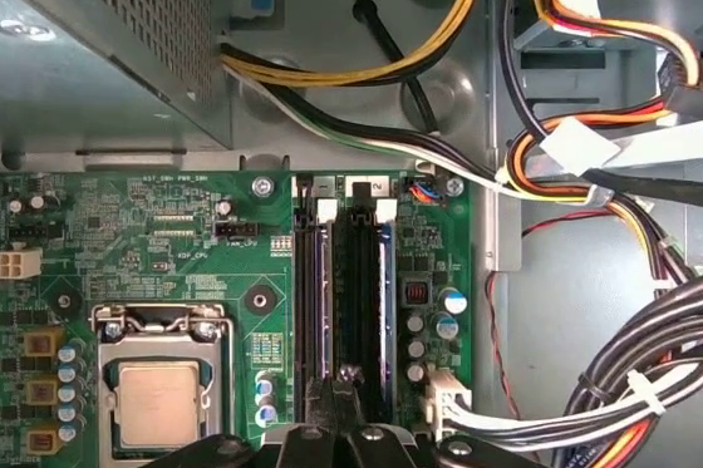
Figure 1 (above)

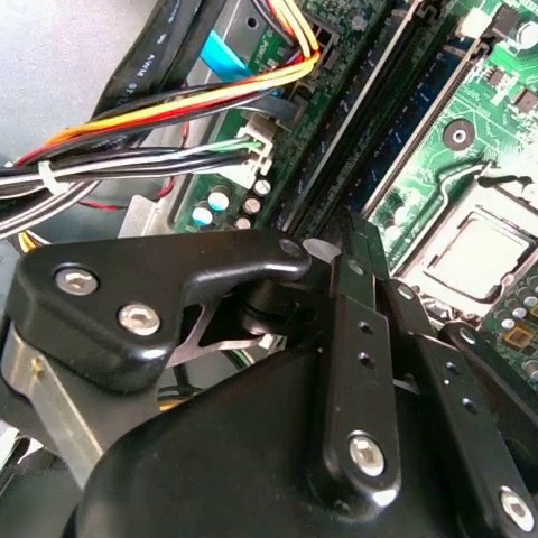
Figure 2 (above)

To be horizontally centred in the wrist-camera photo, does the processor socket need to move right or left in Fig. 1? Right.
